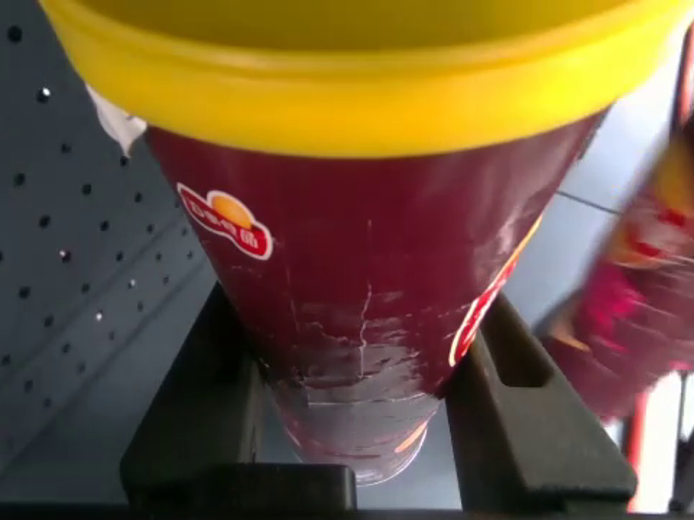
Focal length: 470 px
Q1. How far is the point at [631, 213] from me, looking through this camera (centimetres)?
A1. 20.2 centimetres

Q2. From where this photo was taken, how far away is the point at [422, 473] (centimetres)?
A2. 25.5 centimetres

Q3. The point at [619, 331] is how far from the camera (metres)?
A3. 0.221 metres

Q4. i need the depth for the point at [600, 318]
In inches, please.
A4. 8.9 inches

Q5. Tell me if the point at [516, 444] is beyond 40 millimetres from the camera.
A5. Yes

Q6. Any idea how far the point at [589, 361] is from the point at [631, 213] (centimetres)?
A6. 7.9 centimetres

